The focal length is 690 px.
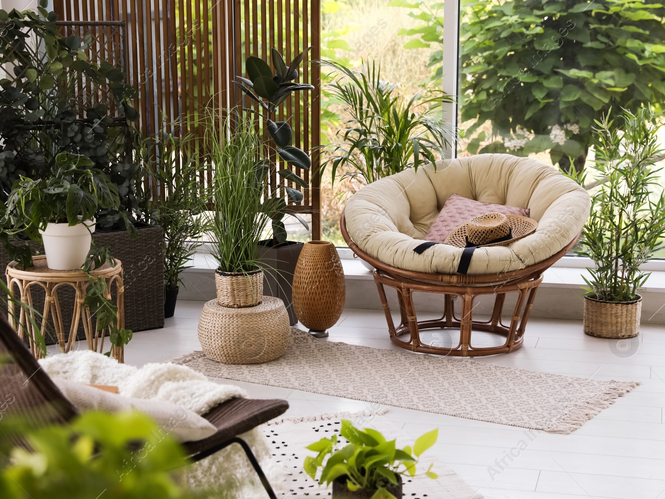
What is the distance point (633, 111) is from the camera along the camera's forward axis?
14.3 feet

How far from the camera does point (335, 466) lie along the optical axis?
1491 mm

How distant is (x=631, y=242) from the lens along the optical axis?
359cm

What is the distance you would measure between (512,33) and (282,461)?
335 centimetres

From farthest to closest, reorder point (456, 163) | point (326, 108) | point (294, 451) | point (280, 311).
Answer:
point (326, 108) → point (456, 163) → point (280, 311) → point (294, 451)

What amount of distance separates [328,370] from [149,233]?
132 cm

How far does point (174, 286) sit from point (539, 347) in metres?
2.09

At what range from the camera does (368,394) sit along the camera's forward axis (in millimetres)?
2846

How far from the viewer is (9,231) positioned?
2.61 metres

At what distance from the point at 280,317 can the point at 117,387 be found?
1.49 metres

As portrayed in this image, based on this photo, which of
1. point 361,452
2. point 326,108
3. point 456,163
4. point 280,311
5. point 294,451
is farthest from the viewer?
point 326,108

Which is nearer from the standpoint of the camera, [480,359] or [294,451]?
[294,451]

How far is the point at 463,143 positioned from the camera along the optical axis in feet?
15.4

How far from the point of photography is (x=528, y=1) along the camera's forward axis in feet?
14.5

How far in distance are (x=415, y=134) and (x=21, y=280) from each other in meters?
2.70

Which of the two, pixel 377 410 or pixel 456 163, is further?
pixel 456 163

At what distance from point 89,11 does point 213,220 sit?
2.25 m

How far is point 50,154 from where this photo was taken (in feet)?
11.7

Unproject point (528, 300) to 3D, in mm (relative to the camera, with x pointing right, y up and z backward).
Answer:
(995, -256, -3486)

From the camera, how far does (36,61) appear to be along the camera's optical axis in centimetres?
356

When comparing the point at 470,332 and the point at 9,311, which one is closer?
the point at 9,311

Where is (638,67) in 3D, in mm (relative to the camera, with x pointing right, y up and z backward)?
(1928, 1150, -4328)

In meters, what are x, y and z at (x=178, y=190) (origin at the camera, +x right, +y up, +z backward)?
(-0.89, 0.34, -4.02)
